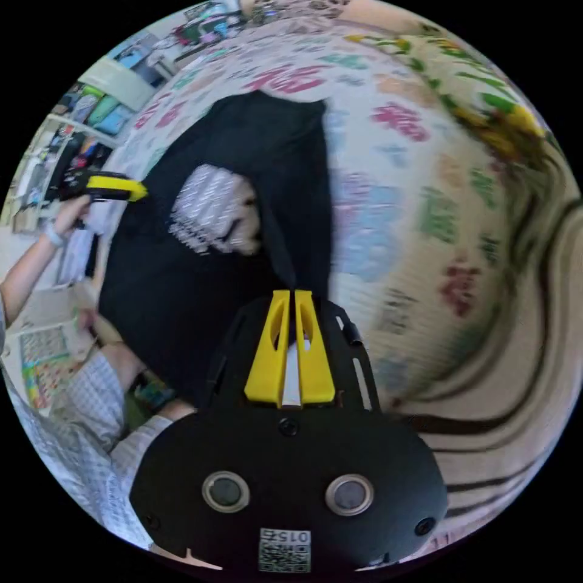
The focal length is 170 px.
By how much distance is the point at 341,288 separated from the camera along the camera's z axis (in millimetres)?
268

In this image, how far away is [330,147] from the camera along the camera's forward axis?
239 mm

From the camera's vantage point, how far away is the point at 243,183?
260mm

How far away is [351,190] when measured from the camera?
24.7 centimetres

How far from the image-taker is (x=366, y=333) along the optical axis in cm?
26.0

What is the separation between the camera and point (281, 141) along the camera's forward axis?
24.3cm
